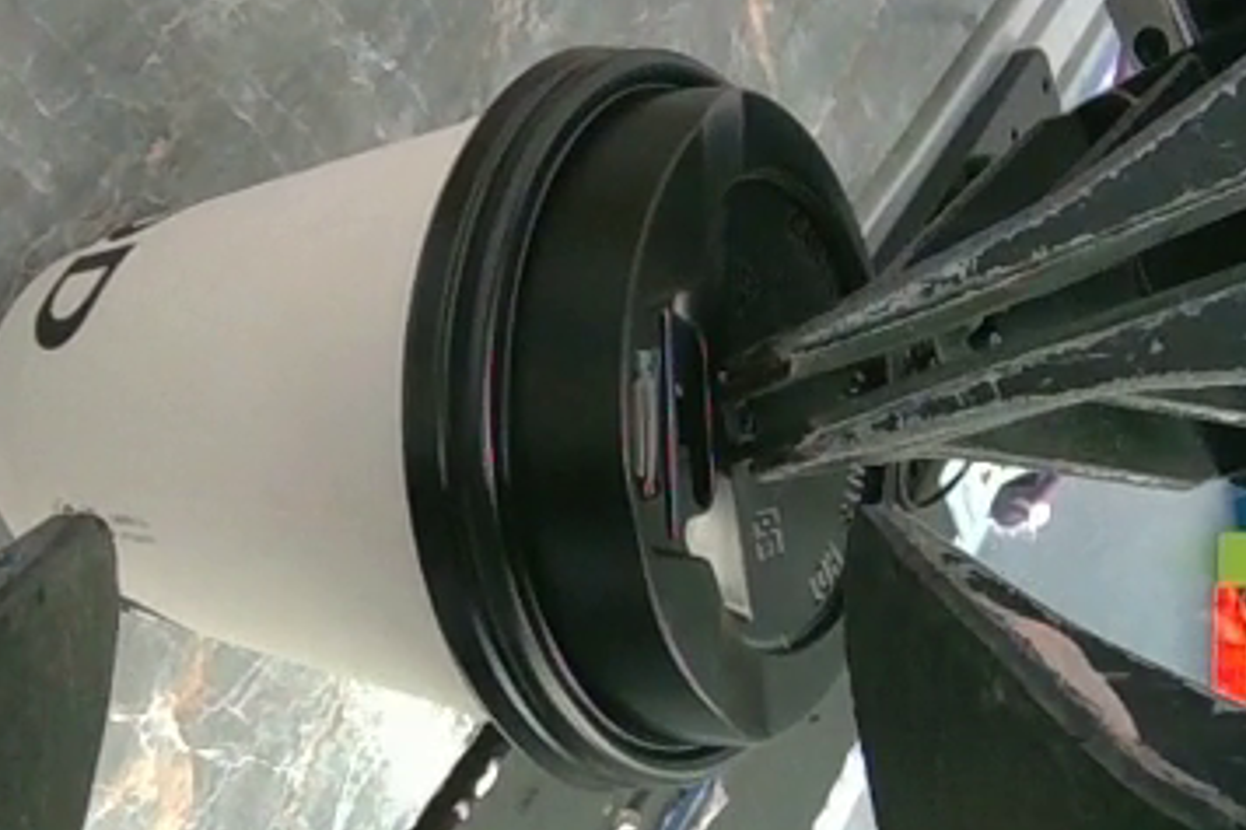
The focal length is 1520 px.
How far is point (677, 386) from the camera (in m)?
0.164
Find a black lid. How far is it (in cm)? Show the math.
Location: (649, 229)
Opposite edges: (622, 783), (645, 55)
Span in pixels = √((645 - 622)² + (783 - 55)²) = 728 px
Actual span ≈ 8.3 cm
Distance = focal length · actual span / span in pixels = 1520 · 8.3 / 728 = 17.3 cm
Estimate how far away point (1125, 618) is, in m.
0.637
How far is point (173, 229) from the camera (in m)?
0.220
